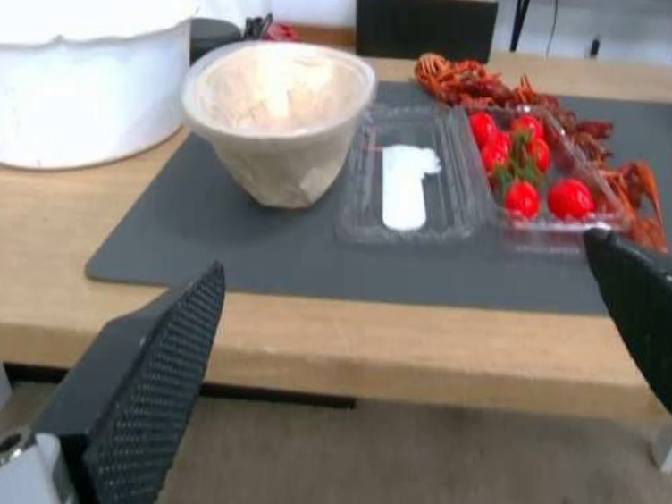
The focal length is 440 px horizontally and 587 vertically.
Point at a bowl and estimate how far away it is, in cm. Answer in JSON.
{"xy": [277, 108], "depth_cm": 41.6}
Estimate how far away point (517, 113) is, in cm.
46.3
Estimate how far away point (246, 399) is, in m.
1.186
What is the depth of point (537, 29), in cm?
281.1
